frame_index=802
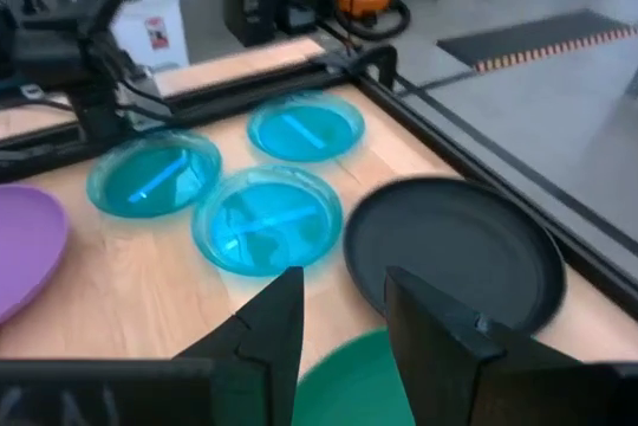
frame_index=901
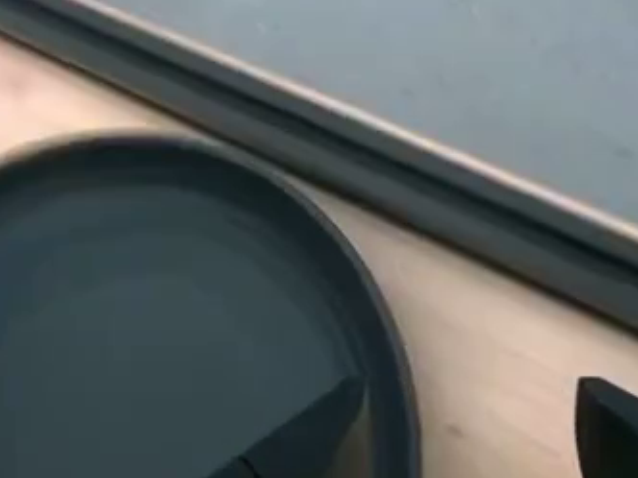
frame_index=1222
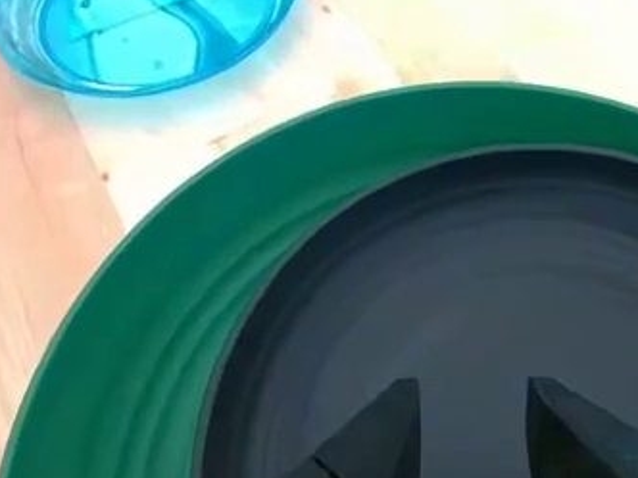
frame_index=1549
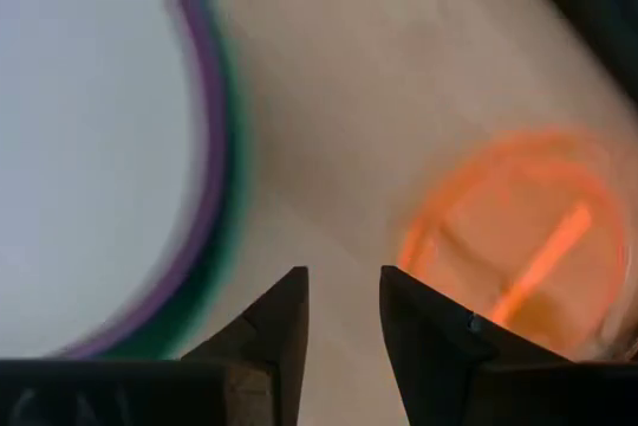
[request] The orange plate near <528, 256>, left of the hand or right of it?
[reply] right
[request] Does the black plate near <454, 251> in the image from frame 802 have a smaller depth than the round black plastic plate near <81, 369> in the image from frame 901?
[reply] no
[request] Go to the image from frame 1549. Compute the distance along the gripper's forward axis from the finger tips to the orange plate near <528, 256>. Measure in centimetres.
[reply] 9.9
